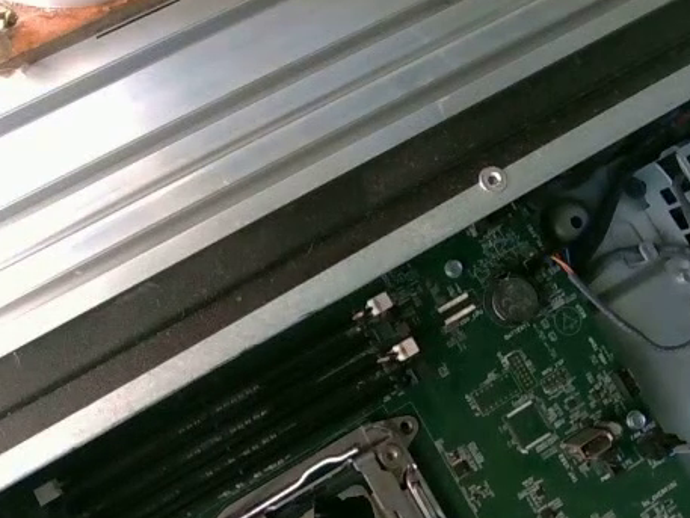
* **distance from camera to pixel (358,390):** 24.4 cm
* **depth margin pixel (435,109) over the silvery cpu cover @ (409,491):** 6.2 cm
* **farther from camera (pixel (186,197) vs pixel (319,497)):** Pixel (186,197)
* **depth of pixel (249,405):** 23.8 cm
